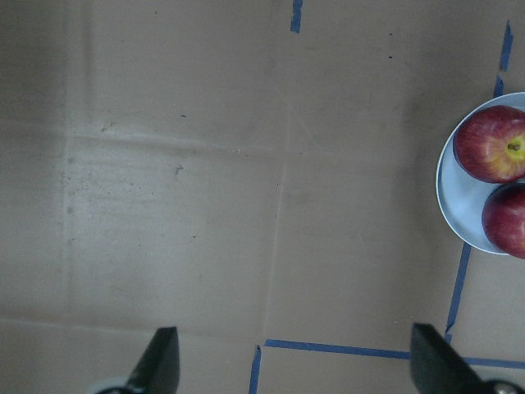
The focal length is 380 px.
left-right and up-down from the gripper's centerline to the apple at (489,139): 0.21 m to the right; 0.09 m up.
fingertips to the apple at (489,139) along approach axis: 0.22 m.
